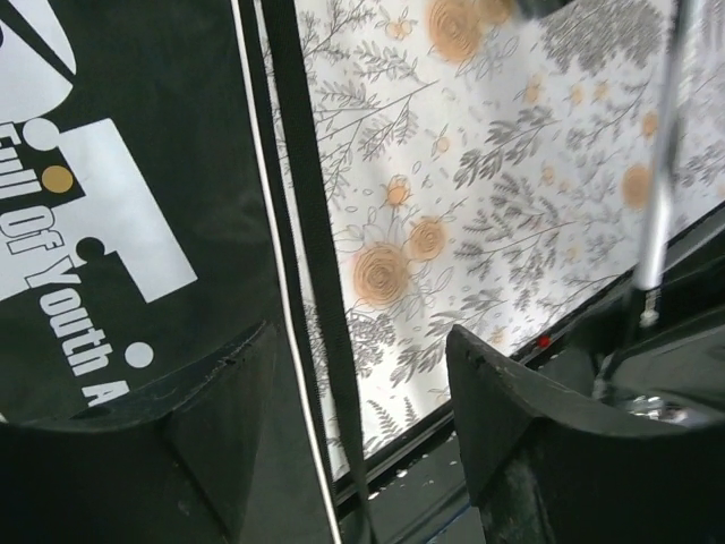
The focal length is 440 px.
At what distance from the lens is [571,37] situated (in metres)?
0.34

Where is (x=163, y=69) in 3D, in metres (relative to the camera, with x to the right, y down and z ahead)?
(-0.094, -0.097, 0.206)

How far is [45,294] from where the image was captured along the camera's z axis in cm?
19.1

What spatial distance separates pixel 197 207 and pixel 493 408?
17.0cm

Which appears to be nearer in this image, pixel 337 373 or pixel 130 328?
pixel 130 328

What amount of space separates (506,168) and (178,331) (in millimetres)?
246

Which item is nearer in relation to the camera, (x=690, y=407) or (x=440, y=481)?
(x=690, y=407)

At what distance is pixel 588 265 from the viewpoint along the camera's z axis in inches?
14.48

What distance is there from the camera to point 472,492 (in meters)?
0.11

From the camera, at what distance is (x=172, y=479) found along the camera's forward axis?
0.238 ft

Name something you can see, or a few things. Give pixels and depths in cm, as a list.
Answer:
- case (125, 227): 20.0 cm

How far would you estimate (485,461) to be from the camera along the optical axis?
102 mm

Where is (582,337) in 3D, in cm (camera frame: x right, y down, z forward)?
(8.9, 2.5, 17.9)

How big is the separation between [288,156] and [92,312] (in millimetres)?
128

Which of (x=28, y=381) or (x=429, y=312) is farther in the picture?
(x=429, y=312)

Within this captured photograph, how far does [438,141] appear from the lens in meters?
0.29

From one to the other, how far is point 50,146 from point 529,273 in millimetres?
309

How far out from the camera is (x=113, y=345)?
202 millimetres
